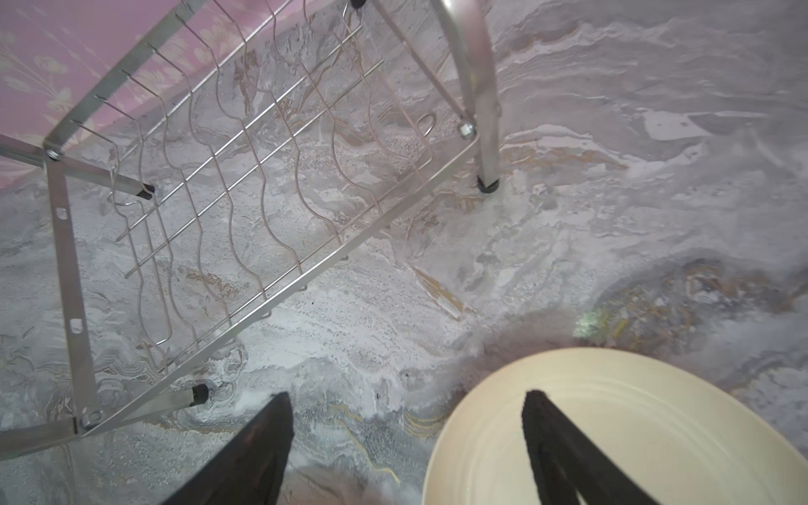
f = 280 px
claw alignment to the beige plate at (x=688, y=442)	Right: 16.3 centimetres; down: 7.9 centimetres.
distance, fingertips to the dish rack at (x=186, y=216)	33.0 centimetres.
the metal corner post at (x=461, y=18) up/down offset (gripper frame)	Up: 11.0 centimetres.
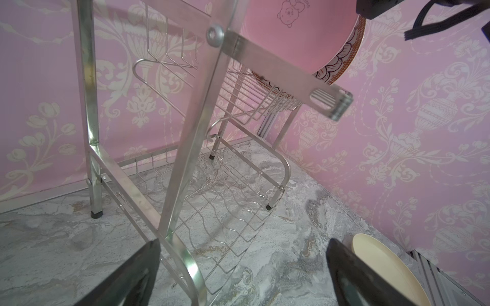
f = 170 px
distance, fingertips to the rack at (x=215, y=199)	35.5 centimetres.
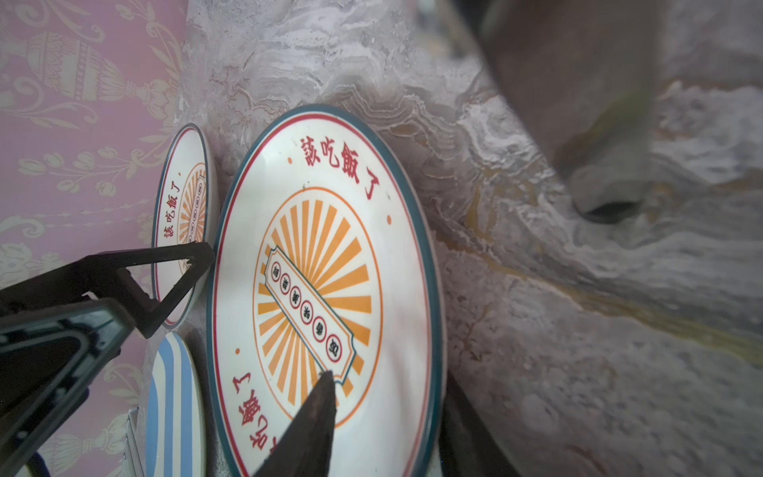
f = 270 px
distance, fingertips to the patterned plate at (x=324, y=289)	6.5 centimetres.
